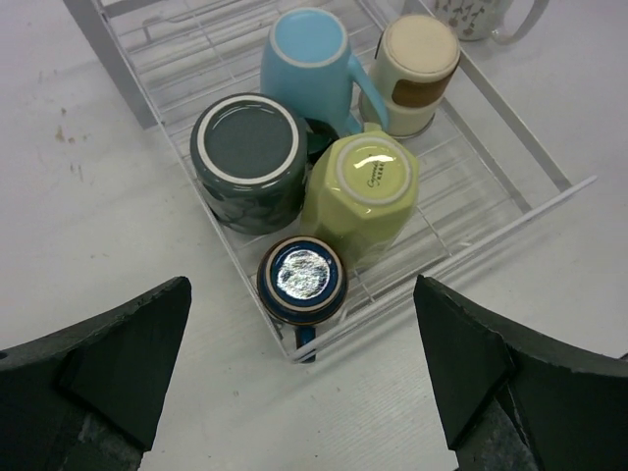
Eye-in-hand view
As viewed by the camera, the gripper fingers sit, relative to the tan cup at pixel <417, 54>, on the left.
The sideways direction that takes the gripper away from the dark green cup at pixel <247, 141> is right.
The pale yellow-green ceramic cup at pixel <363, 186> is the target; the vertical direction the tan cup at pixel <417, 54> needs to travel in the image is down.
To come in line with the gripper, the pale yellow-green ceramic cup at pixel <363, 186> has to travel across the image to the left.
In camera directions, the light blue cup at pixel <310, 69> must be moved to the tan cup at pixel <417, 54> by 84 millimeters to the right, 26 millimeters up and 31 millimeters forward.
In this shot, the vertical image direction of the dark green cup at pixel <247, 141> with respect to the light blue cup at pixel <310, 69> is down.
